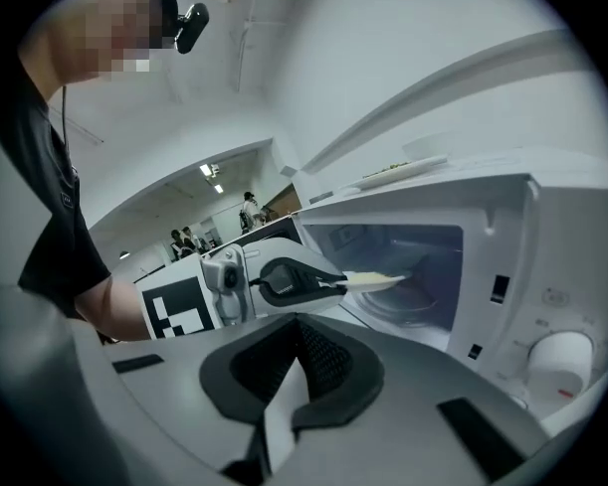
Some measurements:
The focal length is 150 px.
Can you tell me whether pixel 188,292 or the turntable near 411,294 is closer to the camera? Pixel 188,292 is the nearer one.
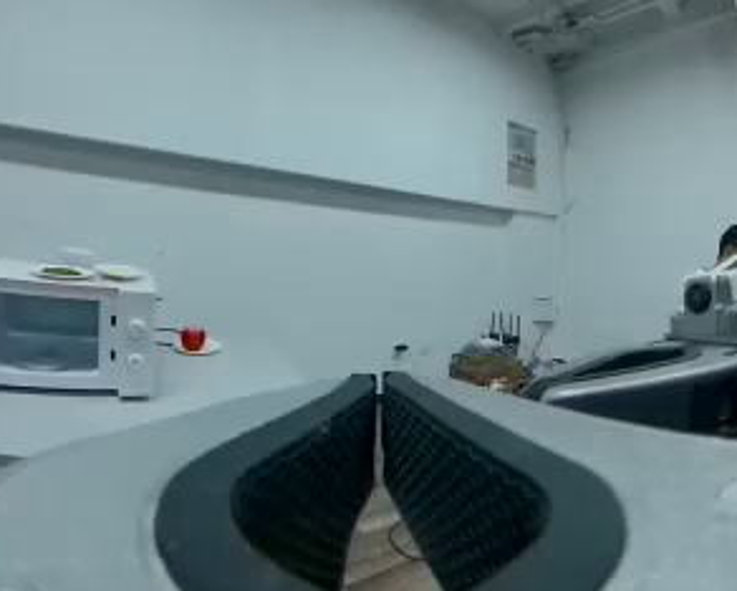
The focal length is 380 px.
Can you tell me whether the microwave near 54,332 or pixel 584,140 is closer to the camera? The microwave near 54,332 is the nearer one.
